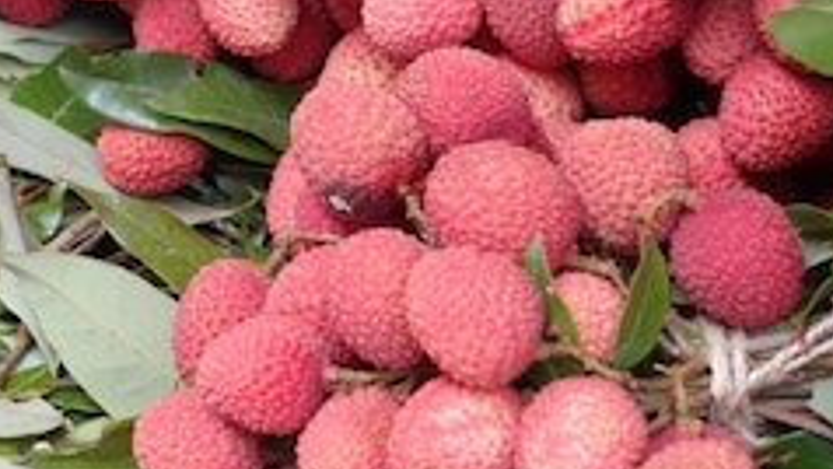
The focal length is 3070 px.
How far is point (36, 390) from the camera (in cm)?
76.3
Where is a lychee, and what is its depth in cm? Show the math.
Pixel: (740, 257)
Edge pixels: (698, 197), (782, 316)
Size in pixels = sqrt((782 - 698)**2 + (316 - 197)**2) = 146 px
Actual size ~ 3.2 cm
Distance = focal length * actual size / size in pixels = 3070 * 3.2 / 146 = 67.3 cm
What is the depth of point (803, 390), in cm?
66.2
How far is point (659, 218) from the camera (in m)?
0.687
